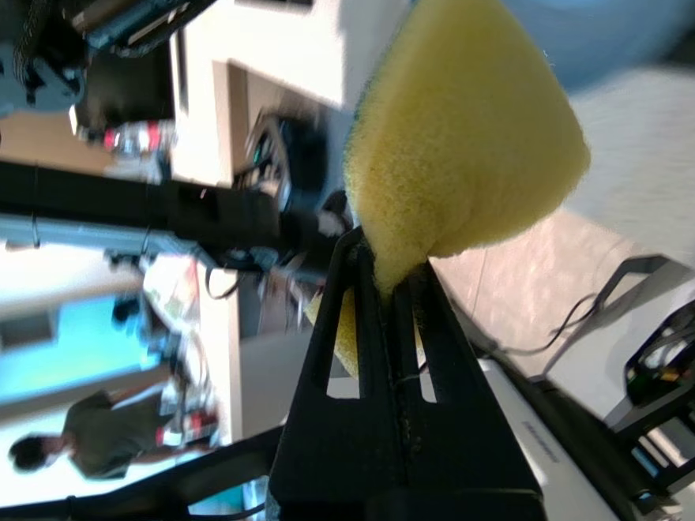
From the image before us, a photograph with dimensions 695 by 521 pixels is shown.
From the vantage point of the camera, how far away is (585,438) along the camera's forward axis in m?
0.48

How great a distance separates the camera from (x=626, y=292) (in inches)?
40.33

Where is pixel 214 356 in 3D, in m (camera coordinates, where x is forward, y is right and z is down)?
(1.664, -0.443, 0.319)

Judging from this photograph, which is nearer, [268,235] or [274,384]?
[268,235]

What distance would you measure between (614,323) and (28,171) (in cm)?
104.6

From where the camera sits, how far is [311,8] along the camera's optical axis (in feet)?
2.12

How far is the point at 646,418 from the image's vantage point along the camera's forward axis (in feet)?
2.86

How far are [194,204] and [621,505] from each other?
0.48 m

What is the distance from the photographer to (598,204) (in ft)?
1.11

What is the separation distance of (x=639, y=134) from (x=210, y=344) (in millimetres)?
1550

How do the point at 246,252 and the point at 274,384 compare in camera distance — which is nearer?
the point at 246,252

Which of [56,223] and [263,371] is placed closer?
[56,223]

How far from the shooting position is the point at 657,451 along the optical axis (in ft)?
2.79

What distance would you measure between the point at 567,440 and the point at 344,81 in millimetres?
446

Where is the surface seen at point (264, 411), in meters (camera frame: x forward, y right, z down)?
(1.750, -0.292, 0.527)

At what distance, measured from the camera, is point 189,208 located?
505mm

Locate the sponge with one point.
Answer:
(460, 136)

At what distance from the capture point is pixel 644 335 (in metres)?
1.00
